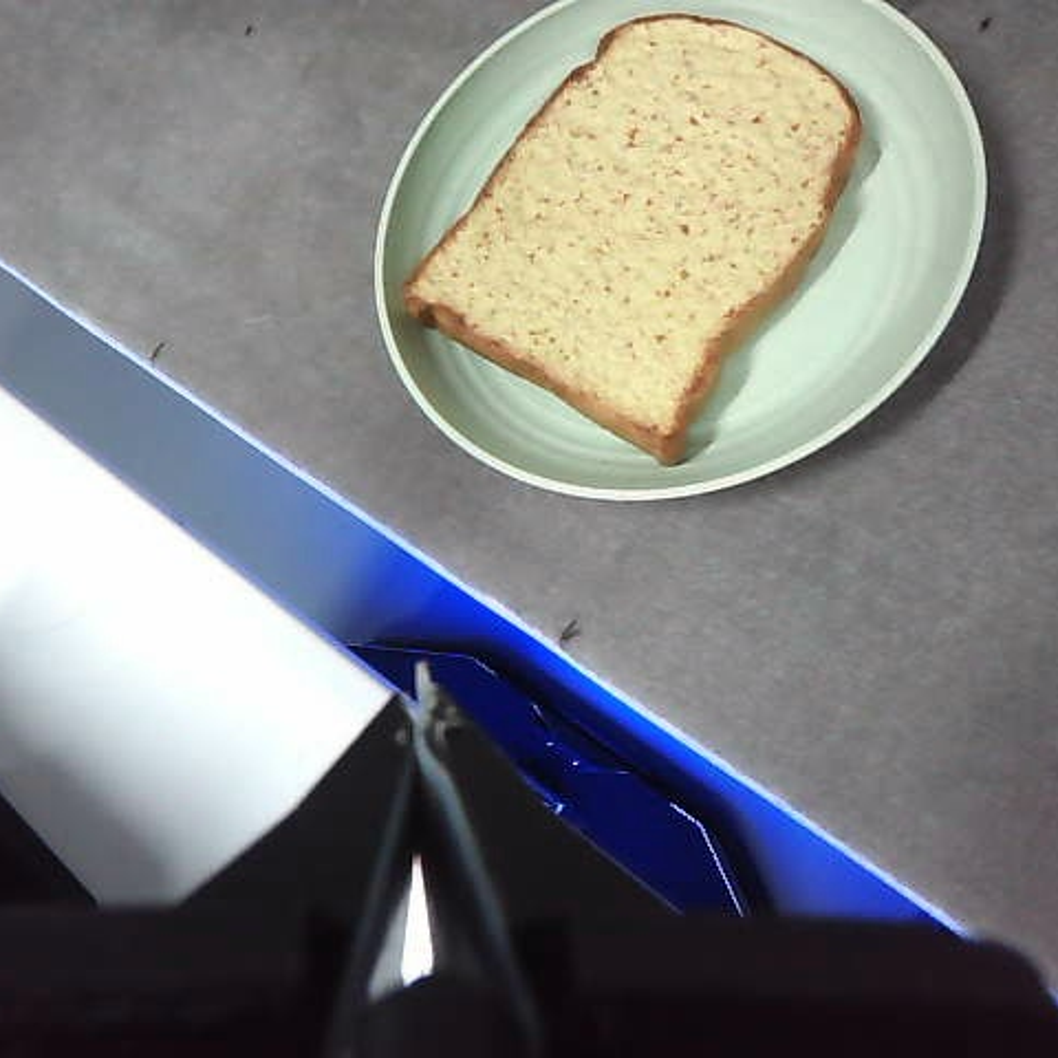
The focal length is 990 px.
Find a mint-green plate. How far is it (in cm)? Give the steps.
Pixel: (876, 298)
Opposite edges: (378, 250), (975, 250)
Span in pixels = 975 − 378 = 597 px
Actual span ≈ 19.5 cm
Depth = focal length × actual span ÷ span in pixels = 990 × 19.5 ÷ 597 = 32.3 cm
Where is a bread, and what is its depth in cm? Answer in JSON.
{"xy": [655, 210], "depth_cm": 33.6}
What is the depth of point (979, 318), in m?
0.311
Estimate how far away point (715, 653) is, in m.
0.314
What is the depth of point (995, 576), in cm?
29.1
